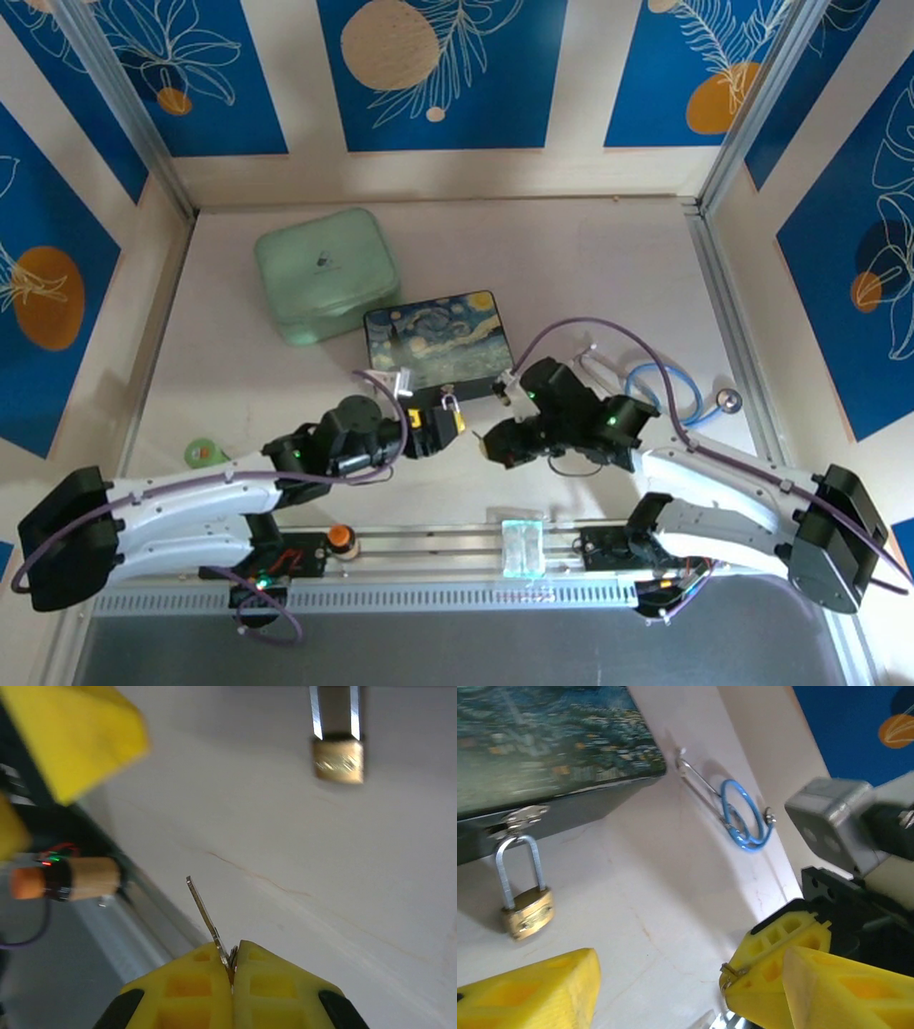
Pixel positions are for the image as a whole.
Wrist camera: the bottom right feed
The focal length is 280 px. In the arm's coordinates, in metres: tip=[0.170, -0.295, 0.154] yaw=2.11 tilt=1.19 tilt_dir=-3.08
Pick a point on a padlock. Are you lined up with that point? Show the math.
Padlock: pixel (527, 912)
Where the gripper would land if lowered straight down: (523, 988)
Offset right in the image: about -0.017 m
Offset up in the image: about 0.040 m
Image right, in the arm's axes = (cos(yaw), sin(yaw)) = (cos(2.11), sin(2.11)) = (-0.513, 0.858)
Image up, in the arm's axes = (-sin(yaw), cos(yaw)) = (-0.858, -0.513)
Move = offset right * image right + offset up * image up = -0.017 * (-0.513, 0.858) + 0.040 * (-0.858, -0.513) = (-0.026, -0.035) m
Target = tip + move = (0.170, -0.295) + (-0.026, -0.035) = (0.144, -0.330) m
Length of the move = sqrt((-0.026)^2 + (-0.035)^2) = 0.044 m
Lined up (within 0.02 m)? 0.044 >= 0.02, so no
